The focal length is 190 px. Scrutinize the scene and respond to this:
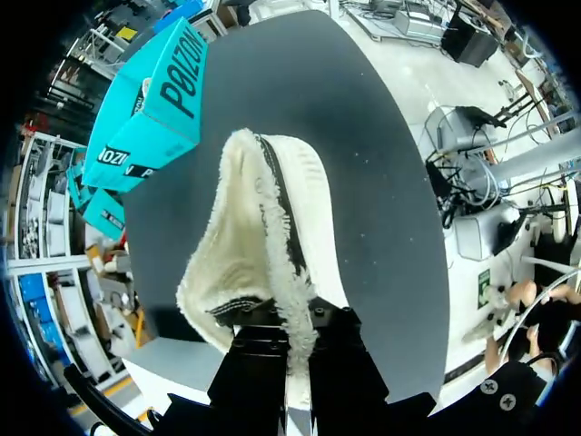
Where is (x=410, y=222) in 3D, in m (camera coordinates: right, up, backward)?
(0.167, 0.004, -0.252)

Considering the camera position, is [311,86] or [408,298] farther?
[311,86]

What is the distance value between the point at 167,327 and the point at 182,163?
37.4 centimetres

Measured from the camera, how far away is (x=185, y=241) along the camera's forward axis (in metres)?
0.31

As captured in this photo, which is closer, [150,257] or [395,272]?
[395,272]

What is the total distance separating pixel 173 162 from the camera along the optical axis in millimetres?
325

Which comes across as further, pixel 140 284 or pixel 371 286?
pixel 140 284

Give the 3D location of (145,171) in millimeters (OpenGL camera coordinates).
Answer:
(-339, 120, -311)

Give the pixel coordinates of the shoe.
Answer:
(262,227)

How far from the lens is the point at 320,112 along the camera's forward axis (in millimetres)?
277

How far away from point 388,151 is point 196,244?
1.181ft

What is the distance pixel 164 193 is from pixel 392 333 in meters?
0.50

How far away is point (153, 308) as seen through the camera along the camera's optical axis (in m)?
0.33

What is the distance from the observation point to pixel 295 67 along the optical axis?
28.6 cm

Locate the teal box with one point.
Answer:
[155, 101]

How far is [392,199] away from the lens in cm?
25.8

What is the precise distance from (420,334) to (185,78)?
66.0cm

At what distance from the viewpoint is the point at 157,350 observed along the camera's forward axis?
26.2 centimetres

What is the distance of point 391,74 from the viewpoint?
3.061ft
